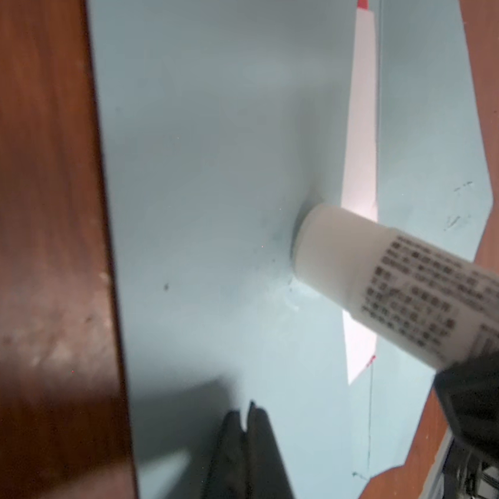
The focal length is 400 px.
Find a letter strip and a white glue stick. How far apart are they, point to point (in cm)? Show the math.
Letter strip: at (362, 108), depth ≈ 13.5 cm
White glue stick: at (396, 279), depth ≈ 9.3 cm
Offset across the image ≈ 4.7 cm
Depth offset = 13.5 - 9.3 = 4.2 cm
Total distance = √(offset across the image² + depth offset²) = √(4.7² + 4.2²) = 6.3 cm
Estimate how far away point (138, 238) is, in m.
0.074
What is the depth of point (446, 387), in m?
0.080
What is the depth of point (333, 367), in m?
0.139
